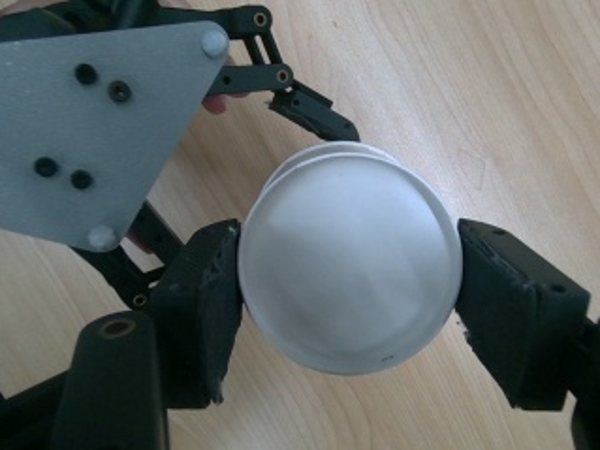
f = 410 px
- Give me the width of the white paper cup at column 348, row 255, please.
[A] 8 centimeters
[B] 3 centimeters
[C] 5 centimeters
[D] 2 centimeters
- [C] 5 centimeters
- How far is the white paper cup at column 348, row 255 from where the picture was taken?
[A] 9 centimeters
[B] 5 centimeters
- [A] 9 centimeters
